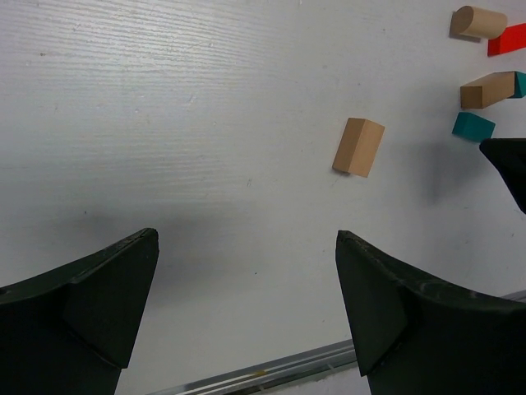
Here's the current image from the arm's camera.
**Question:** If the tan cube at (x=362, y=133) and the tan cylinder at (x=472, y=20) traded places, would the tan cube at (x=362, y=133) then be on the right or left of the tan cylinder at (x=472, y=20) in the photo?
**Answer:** right

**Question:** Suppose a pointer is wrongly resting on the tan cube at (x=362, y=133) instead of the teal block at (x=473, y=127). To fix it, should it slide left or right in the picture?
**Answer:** right

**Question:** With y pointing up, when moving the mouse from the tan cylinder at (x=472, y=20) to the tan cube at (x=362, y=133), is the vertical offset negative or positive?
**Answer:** negative

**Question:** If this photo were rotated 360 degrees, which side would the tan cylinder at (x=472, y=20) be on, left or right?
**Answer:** right

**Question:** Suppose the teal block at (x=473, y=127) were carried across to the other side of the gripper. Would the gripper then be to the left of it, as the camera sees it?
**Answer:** no

